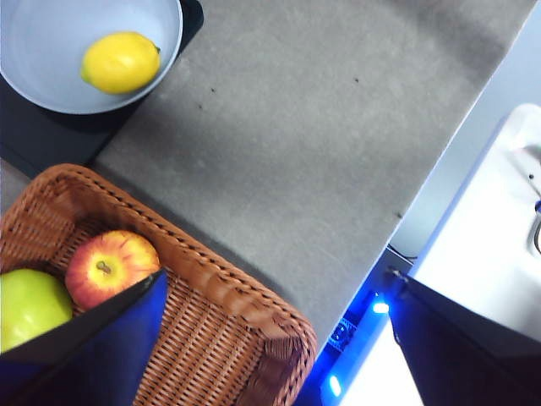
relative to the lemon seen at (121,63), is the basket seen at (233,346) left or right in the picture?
right
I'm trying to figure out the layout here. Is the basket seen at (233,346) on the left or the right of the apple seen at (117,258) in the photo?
right
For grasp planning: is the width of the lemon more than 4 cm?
yes
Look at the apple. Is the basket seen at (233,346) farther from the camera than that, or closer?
closer
